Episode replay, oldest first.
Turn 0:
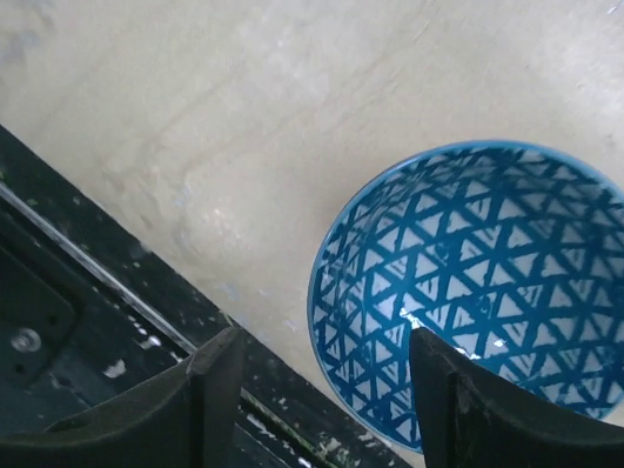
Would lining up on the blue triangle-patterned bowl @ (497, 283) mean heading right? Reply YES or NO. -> YES
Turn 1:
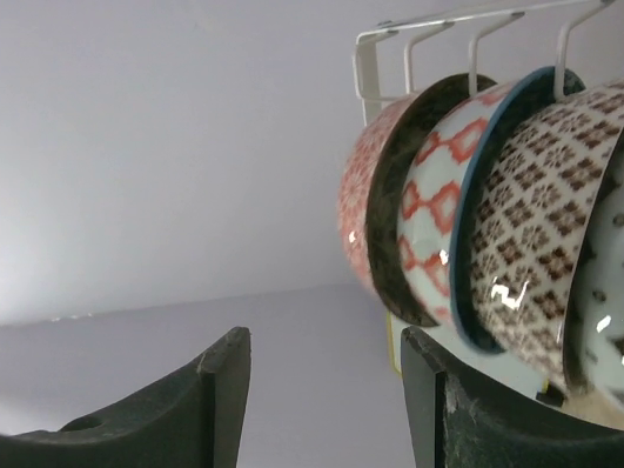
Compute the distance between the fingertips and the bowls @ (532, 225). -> approximately 7.2 cm
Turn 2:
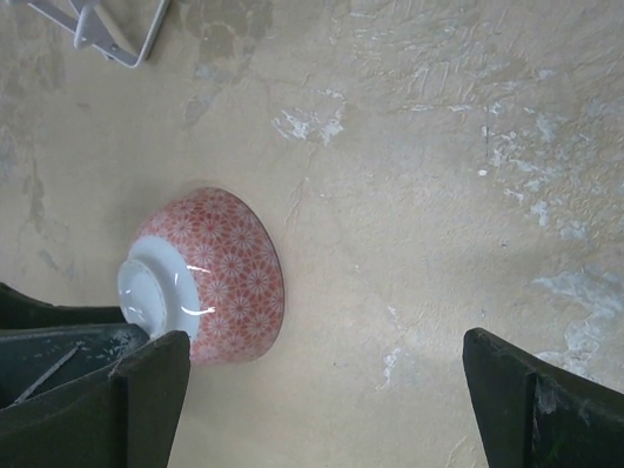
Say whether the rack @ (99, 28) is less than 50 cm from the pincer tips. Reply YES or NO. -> YES
